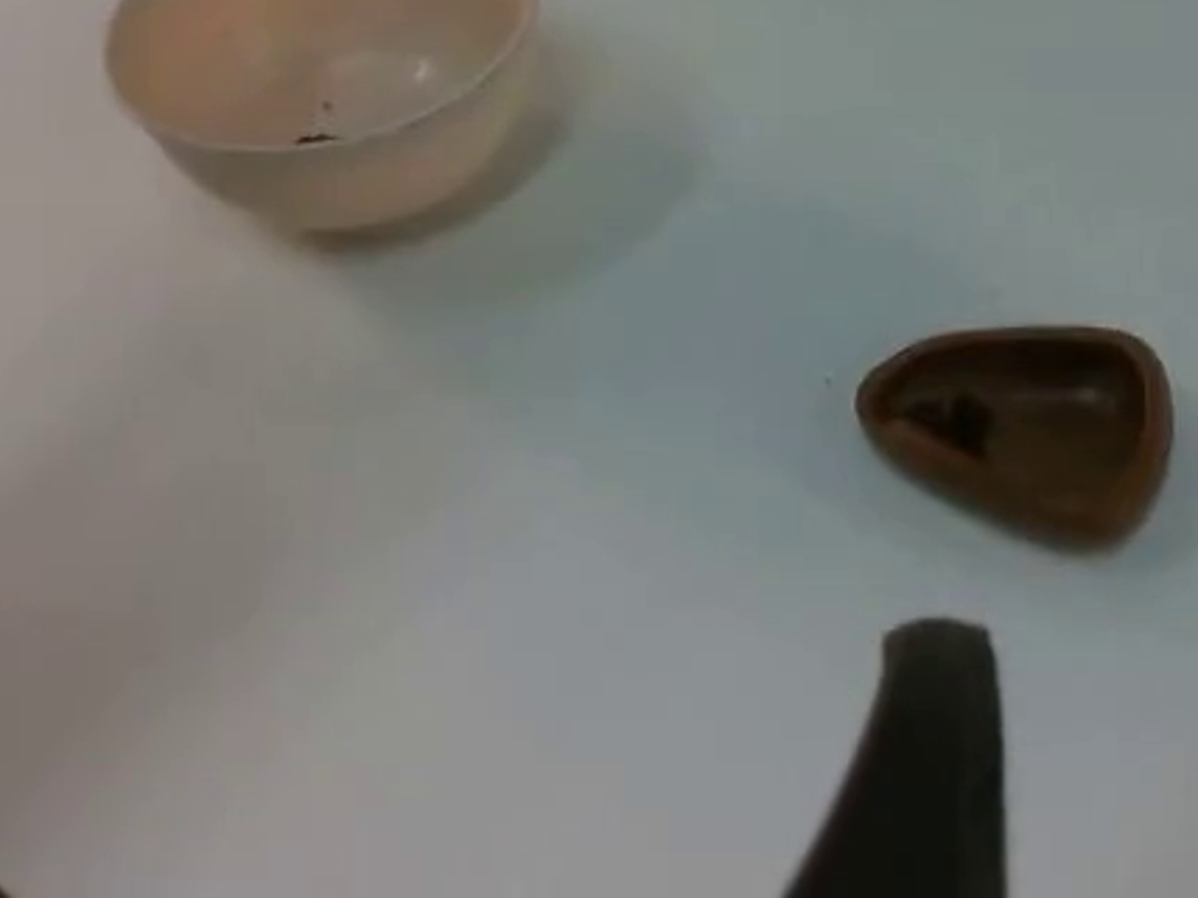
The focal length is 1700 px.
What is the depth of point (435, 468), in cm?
53.2
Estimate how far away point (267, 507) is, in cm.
52.4
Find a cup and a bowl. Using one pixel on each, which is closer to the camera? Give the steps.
Cup: pixel (1023, 432), depth ≈ 52.3 cm
Bowl: pixel (326, 57), depth ≈ 65.5 cm
Depths: 52.3 < 65.5
Answer: cup
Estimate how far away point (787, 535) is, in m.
0.507
